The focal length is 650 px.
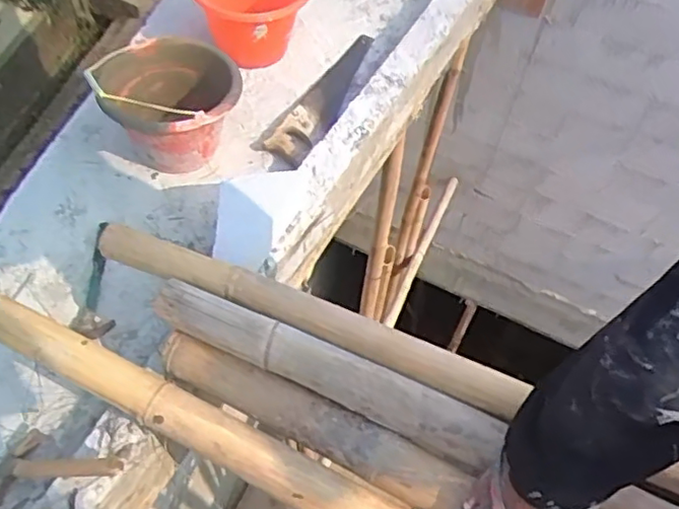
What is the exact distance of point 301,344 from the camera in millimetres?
996

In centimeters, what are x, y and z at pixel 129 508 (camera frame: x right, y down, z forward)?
(-35.8, 43.3, 110.7)

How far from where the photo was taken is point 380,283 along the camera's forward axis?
2421 millimetres

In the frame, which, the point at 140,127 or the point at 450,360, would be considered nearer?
the point at 450,360

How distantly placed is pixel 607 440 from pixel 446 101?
6.710 ft

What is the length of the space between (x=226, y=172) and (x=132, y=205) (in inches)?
8.52

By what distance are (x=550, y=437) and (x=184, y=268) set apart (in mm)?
637

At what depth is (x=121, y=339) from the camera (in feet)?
4.026

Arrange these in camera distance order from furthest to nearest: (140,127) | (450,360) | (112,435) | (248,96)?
(248,96) → (140,127) → (112,435) → (450,360)

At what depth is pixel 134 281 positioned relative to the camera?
127.6 cm

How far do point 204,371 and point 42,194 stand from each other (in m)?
0.663

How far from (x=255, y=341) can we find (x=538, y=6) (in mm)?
1937

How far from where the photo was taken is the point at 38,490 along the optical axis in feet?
3.436

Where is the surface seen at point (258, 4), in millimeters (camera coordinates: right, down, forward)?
(-203, -625, 1624)

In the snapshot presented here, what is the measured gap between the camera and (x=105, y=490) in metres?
1.002

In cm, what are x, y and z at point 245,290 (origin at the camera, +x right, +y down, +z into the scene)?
(-15.1, 5.8, 103.8)

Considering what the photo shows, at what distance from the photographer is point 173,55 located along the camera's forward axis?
1365 mm

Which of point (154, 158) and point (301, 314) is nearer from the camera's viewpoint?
point (301, 314)

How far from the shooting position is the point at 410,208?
274.3 centimetres

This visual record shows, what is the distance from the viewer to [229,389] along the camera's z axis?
1014 mm

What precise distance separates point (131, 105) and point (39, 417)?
0.591 m

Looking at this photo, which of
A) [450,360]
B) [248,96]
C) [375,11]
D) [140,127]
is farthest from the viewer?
[375,11]

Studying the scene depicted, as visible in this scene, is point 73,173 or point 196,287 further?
point 73,173
